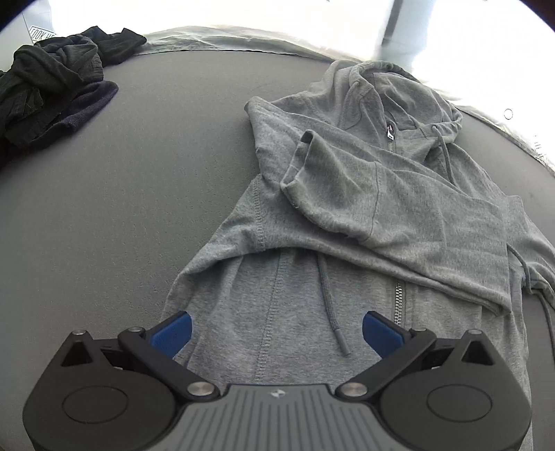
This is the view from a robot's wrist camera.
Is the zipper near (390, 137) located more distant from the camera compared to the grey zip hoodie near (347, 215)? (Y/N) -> Y
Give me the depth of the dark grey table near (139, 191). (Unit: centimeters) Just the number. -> 22.7
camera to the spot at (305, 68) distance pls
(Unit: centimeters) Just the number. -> 36.6
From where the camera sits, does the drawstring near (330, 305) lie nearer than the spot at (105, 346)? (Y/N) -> N
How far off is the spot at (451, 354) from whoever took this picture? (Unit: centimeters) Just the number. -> 6.7
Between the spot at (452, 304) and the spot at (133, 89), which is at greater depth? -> spot at (133, 89)
